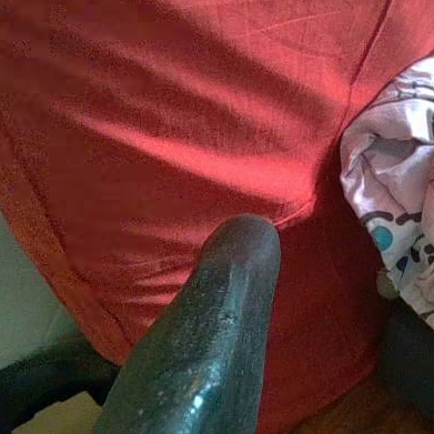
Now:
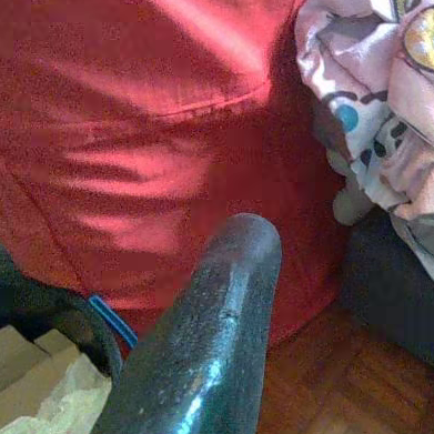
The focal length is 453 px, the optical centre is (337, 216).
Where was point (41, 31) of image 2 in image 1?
[122, 209]
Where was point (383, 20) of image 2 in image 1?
[422, 143]
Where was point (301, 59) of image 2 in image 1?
[344, 177]
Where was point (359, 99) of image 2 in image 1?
[394, 219]
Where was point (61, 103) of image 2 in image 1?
[135, 250]
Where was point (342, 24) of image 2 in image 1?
[384, 144]
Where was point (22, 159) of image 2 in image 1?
[103, 286]
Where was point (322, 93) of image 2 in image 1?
[361, 212]
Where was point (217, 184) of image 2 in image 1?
hidden
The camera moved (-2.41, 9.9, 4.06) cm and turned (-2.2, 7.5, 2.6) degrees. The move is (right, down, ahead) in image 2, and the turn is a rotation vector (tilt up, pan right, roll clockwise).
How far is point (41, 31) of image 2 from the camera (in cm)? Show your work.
Match in image 1: (122, 209)
Lens distortion: small
With the camera's turn undone = (122, 209) rotated by (2.2, -7.5, -2.6) degrees = (43, 202)
Parallax in y = 202 - 31 = 171 px
Pixels from centre = 202 - 216 = -14 px
Depth = (focal length × move down - pixels from centre × move ahead) / parallax = (453 × 9.9 - (-14) × 4.06) / 171 = (4484.7 - (-56.84)) / 171 = 4541.54 / 171 = 26.6 cm
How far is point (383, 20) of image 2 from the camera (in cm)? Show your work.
Match in image 1: (422, 143)
Lens distortion: small
With the camera's turn undone = (422, 143) rotated by (2.2, -7.5, -2.6) degrees = (358, 124)
Parallax in y = 124 - 20 = 104 px
Pixels from centre = 124 - 216 = -92 px
Depth = (focal length × move down - pixels from centre × move ahead) / parallax = (453 × 9.9 - (-92) × 4.06) / 104 = (4484.7 - (-373.52)) / 104 = 4858.22 / 104 = 46.7 cm
